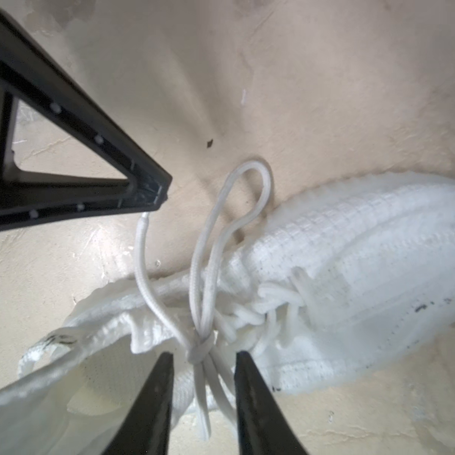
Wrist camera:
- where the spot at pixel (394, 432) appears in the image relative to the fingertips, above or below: below
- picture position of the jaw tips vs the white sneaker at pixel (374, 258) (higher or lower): lower
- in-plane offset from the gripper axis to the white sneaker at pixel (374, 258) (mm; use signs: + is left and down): -81, -20
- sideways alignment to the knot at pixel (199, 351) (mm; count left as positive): +1
